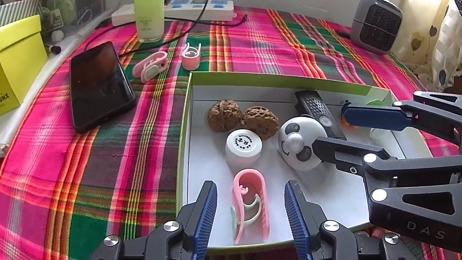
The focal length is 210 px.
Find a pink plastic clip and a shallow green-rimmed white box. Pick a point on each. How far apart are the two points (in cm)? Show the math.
Pink plastic clip: pixel (249, 194), depth ≈ 13.5 cm
Shallow green-rimmed white box: pixel (337, 191), depth ≈ 15.9 cm
Offset across the image ≈ 7.4 cm
Depth offset = 15.9 - 13.5 = 2.4 cm
Total distance = √(offset across the image² + depth offset²) = √(7.4² + 2.4²) = 7.8 cm
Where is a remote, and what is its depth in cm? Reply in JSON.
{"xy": [311, 104], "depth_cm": 18.8}
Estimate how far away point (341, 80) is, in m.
0.276
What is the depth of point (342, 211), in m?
0.147
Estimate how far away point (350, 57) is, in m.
0.341
